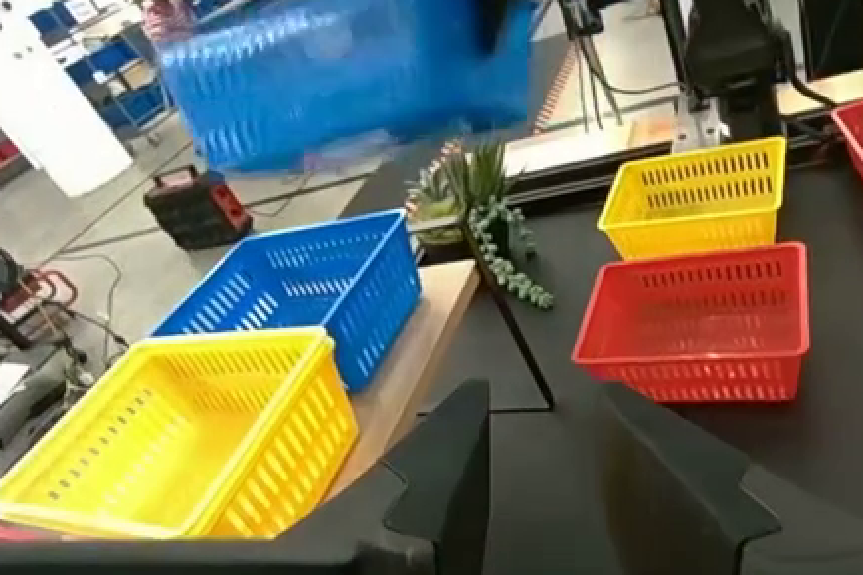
Q1. If the yellow basket at <197, 448> is your reference, is the blue basket at <323, 275> up or down in this image?
A1. Up

Q2. Moving the yellow basket at <197, 448> toward the red basket at <692, 335>: is that a move to the left or to the right in this view?
A2. Right

Q3. Looking at the picture, would you say the blue basket at <323, 275> is left or right of the red basket at <692, 335>?
A3. Left

Q4. Say whether the yellow basket at <197, 448> appears up or down from the red basket at <692, 335> in the image.
A4. Down

